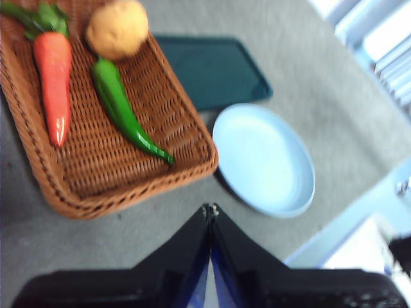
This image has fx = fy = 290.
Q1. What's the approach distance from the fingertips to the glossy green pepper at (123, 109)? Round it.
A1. 24 cm

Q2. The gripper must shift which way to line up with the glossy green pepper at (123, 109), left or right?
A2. Left

